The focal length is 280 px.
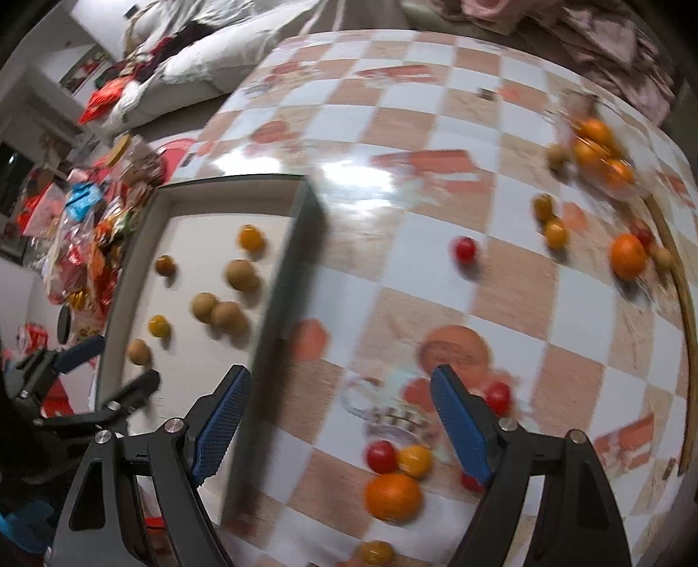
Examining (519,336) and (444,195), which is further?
(444,195)

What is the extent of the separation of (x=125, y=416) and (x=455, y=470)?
213 millimetres

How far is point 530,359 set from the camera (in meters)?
0.153

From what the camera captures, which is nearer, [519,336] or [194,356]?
[519,336]

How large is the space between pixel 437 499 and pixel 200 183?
342 millimetres

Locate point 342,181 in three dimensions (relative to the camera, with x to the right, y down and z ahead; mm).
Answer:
(-5, -90, 228)

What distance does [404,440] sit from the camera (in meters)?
0.158

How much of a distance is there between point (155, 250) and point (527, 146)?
41.4cm

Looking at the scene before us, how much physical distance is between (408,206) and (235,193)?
164 mm

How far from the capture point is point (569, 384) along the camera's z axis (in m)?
0.139

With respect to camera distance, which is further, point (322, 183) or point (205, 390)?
point (322, 183)

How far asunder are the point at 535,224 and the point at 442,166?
0.091 metres

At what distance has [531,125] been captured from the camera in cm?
20.5

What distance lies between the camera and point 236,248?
230 millimetres

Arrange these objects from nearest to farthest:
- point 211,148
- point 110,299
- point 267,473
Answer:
point 267,473 < point 211,148 < point 110,299

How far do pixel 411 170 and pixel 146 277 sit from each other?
0.301 metres

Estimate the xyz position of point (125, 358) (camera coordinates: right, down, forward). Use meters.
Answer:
(-0.258, 0.083, 0.229)

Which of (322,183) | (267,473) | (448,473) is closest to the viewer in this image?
(448,473)

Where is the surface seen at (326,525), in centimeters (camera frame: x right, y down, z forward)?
(-1.5, 18.2, 14.6)

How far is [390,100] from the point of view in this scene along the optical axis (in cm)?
25.0

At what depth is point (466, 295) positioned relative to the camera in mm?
177

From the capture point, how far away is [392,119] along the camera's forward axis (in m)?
0.240

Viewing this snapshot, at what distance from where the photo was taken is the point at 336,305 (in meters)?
0.196
